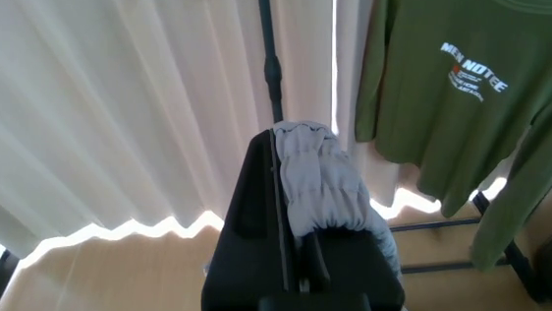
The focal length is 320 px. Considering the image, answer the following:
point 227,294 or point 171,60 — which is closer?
point 227,294

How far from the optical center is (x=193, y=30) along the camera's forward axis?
2.441ft

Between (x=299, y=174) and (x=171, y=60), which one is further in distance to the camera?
(x=171, y=60)

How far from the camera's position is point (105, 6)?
681 millimetres

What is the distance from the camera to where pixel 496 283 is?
43.14 inches

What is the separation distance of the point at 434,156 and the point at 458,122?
5.03 inches

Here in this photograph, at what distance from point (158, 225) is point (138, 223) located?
8.6cm

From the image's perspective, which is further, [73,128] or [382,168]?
[382,168]

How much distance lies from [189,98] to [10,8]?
1.391 feet

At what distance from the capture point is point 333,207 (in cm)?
8.7

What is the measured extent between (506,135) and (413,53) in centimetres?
24.6

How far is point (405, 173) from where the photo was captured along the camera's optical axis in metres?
1.214

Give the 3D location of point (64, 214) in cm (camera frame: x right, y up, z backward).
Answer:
(-85.4, -23.6, -124.7)

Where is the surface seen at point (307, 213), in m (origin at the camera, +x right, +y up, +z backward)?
(0.008, -0.015, -0.086)

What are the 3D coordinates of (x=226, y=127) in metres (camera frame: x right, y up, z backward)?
(-0.153, 0.087, -0.982)

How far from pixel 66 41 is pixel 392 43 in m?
0.749

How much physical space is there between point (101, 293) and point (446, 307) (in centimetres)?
124.7

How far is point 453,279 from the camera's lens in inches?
43.99

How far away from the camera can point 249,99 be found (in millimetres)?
897

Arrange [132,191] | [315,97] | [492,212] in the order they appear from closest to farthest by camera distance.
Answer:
[492,212]
[315,97]
[132,191]

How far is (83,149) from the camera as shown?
977 mm

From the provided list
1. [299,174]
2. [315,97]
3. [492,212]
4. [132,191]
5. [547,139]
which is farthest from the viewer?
[132,191]

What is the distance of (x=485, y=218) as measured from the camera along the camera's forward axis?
0.759 metres
